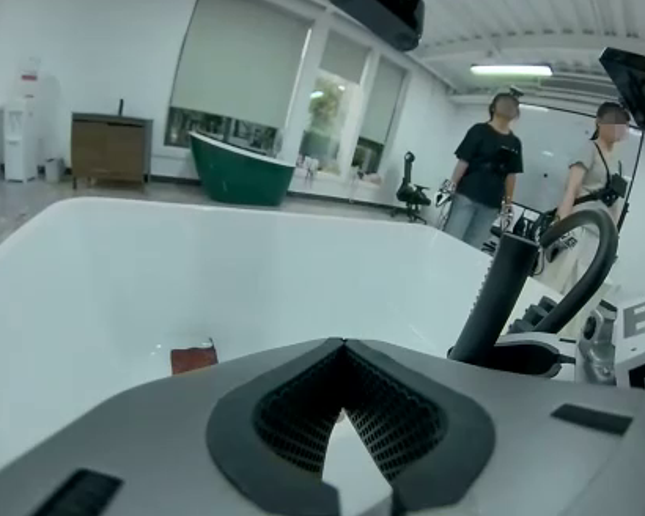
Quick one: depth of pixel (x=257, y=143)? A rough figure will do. 10 ft
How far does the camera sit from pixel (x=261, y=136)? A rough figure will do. 9 ft
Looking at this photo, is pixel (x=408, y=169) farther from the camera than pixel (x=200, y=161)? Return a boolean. True
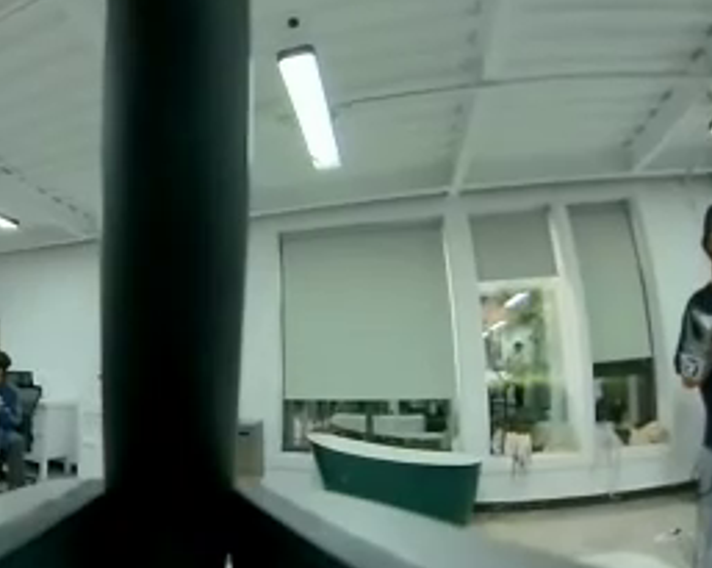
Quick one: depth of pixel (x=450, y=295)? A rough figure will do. 13 ft
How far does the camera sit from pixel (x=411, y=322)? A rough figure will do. 13 ft
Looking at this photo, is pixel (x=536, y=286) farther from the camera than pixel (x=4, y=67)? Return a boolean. True
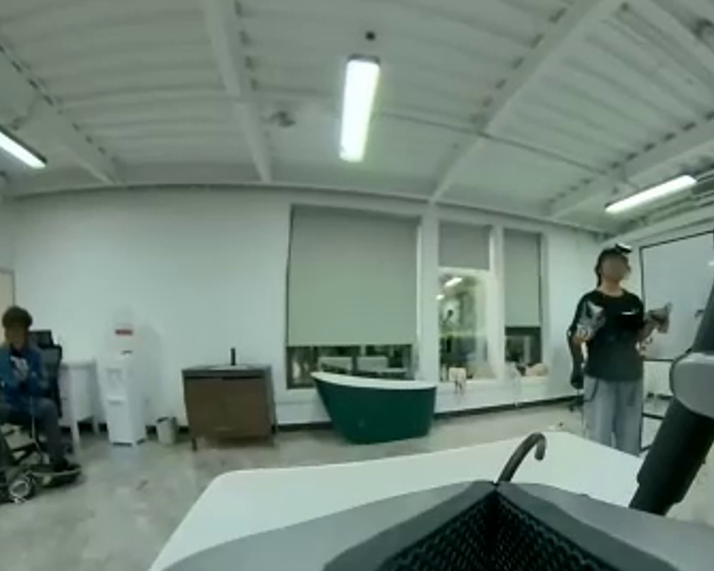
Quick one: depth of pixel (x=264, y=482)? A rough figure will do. 3 ft
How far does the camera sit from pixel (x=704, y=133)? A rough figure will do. 5 ft
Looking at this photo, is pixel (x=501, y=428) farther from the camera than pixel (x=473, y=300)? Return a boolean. False
